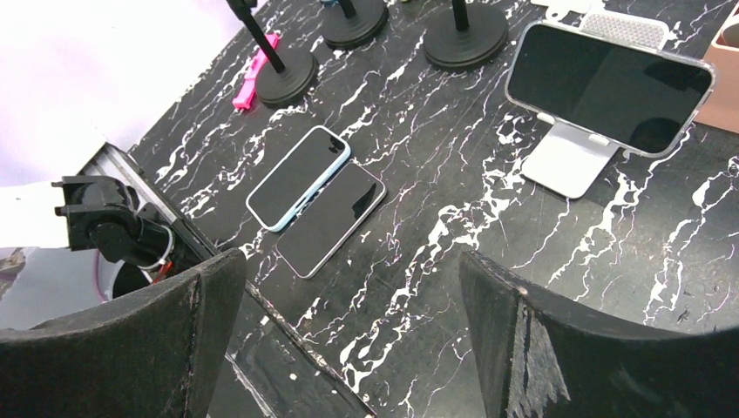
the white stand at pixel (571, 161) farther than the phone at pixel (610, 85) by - 2.9 inches
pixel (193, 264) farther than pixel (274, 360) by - 3.8 inches
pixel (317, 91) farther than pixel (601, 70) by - 10.4 inches
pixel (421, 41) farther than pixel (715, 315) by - 9.6 inches
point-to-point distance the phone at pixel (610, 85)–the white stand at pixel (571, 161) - 3.6 inches
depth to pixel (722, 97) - 12.9 inches
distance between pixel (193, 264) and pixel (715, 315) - 22.0 inches
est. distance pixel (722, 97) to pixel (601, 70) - 4.7 inches
